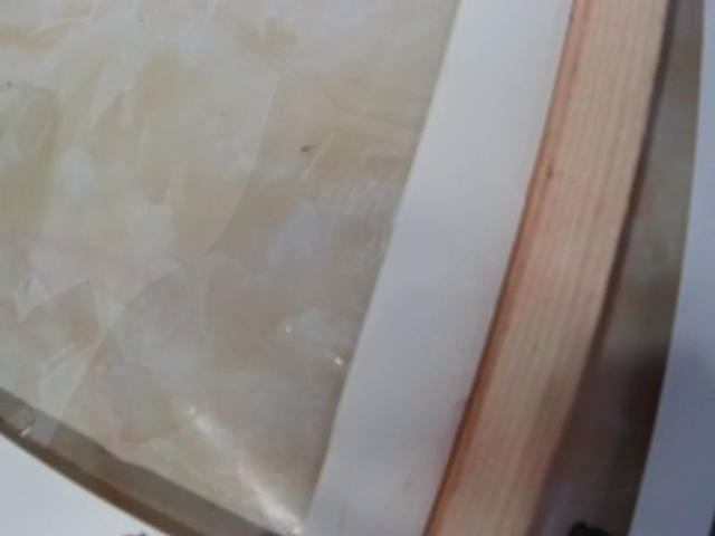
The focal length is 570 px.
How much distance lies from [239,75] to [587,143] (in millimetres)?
90

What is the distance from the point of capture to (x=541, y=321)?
4.18 inches

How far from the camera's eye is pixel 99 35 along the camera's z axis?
16.4 cm

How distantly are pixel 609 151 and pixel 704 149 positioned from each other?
2.2cm

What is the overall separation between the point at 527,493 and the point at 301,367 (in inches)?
2.24

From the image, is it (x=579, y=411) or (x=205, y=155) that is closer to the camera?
(x=579, y=411)

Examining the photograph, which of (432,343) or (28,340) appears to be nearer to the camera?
(432,343)

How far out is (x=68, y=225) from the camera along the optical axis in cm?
15.8

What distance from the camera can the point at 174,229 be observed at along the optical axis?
0.146m

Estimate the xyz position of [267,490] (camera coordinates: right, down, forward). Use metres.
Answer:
(-0.020, 0.053, 0.129)

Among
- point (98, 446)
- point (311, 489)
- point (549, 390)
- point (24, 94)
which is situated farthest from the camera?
point (24, 94)

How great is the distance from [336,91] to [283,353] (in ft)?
0.212

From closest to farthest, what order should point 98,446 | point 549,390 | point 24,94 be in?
point 549,390 → point 98,446 → point 24,94

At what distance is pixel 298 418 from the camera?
0.129 m

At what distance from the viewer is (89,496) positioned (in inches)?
5.58

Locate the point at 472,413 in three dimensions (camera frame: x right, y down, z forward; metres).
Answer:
(0.024, 0.029, 0.111)

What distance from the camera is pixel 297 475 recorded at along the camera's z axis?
0.127 m

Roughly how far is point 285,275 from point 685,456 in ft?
0.311

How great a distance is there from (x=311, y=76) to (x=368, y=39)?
0.056 feet

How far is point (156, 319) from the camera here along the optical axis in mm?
144

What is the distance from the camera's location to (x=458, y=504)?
0.357 ft

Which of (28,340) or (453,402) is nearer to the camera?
(453,402)

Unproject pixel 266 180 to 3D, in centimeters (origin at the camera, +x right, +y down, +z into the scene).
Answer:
(-2.1, -2.2, 13.9)
